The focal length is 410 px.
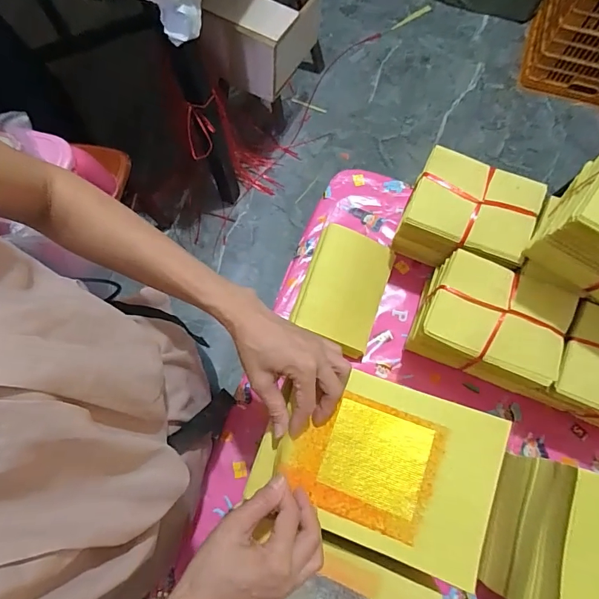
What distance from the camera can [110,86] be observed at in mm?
1401

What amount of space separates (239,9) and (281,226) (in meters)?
0.643

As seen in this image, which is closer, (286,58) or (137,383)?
(137,383)

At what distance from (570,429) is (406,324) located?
26.9cm

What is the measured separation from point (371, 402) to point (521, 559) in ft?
0.799

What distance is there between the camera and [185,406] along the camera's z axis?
1.477 feet

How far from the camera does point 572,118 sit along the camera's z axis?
59.90 inches

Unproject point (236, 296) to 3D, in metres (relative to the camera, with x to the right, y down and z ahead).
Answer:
(-0.061, -0.003, 0.400)

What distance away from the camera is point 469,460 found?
411 mm

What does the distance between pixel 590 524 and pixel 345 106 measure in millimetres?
1537

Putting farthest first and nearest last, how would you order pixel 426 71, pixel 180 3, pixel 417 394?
1. pixel 426 71
2. pixel 180 3
3. pixel 417 394

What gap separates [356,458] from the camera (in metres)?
0.428

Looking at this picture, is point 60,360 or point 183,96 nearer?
point 60,360

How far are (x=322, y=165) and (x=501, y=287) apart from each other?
3.815 ft

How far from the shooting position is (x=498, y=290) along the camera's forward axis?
519 mm

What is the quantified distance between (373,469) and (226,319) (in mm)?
216

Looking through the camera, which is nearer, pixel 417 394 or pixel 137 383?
pixel 137 383

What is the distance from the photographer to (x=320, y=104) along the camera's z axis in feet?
5.252

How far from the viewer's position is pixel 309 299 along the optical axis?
1.912ft

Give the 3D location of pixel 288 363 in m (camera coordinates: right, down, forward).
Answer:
(-0.010, 0.060, 0.383)

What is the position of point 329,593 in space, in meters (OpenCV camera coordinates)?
(0.031, 0.308, 0.430)

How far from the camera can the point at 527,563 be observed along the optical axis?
44.5 centimetres

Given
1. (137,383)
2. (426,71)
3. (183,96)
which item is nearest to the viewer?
(137,383)
